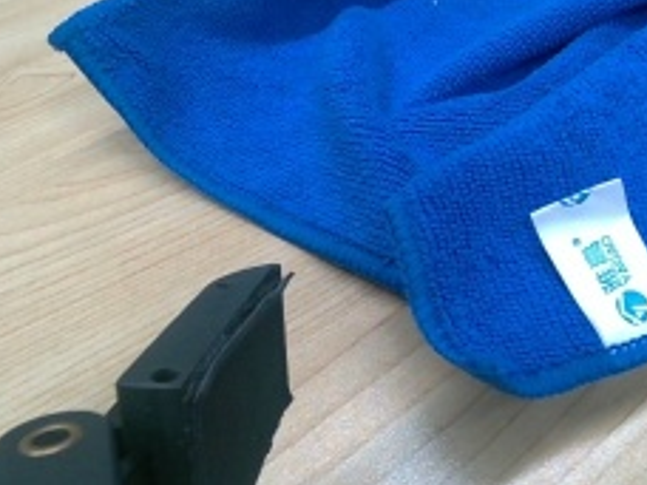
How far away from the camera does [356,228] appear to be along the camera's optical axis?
0.168 metres

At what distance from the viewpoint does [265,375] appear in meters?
0.089

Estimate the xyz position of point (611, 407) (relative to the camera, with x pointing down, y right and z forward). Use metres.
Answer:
(0.038, 0.066, 0.132)

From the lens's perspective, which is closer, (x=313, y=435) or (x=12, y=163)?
(x=313, y=435)

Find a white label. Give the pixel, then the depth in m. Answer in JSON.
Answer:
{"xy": [605, 262], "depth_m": 0.141}

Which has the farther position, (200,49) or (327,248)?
(200,49)

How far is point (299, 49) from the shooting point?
0.221m

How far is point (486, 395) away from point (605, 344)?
0.030 metres

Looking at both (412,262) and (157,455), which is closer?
(157,455)

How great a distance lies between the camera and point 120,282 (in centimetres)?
17.5

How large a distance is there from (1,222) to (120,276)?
45 millimetres

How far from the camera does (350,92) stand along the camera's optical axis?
195mm

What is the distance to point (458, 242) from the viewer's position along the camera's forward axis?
0.141 metres

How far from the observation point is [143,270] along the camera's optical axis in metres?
0.176

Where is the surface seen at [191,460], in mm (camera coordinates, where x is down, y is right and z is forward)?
(24, -14, 69)

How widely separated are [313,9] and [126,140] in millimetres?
78

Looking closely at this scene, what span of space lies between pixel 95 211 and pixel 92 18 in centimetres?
5.6

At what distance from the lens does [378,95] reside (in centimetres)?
19.6
